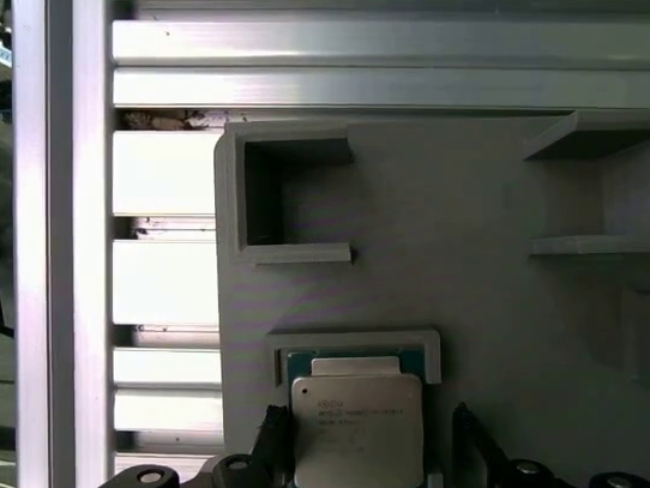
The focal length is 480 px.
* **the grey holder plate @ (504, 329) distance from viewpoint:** 161 mm.
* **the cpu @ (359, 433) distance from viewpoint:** 149 mm.
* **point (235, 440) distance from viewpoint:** 166 mm.
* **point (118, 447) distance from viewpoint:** 179 mm.
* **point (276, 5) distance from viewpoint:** 176 mm.
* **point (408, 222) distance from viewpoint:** 164 mm.
